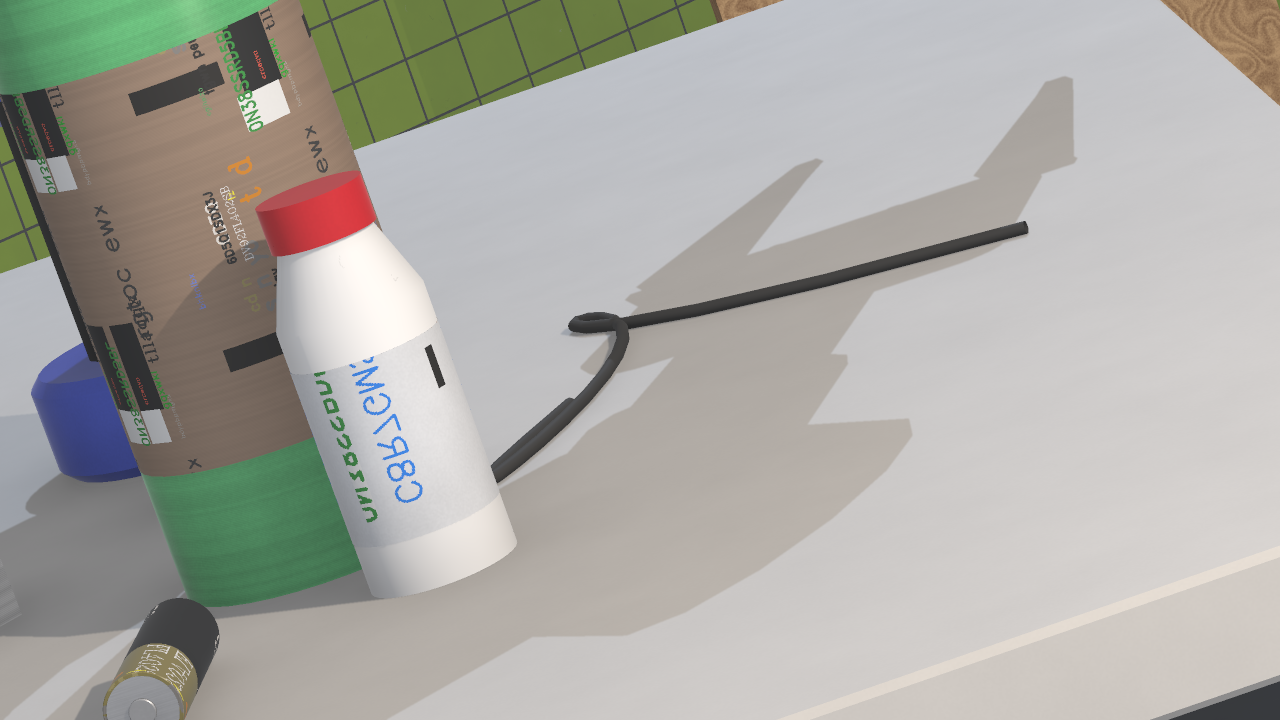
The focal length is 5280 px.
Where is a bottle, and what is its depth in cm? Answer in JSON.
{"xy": [381, 393], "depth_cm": 140.7}
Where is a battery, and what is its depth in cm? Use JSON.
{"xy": [164, 663], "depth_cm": 136.0}
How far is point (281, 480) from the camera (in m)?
1.463
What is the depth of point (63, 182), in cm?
145.8
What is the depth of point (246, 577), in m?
1.474
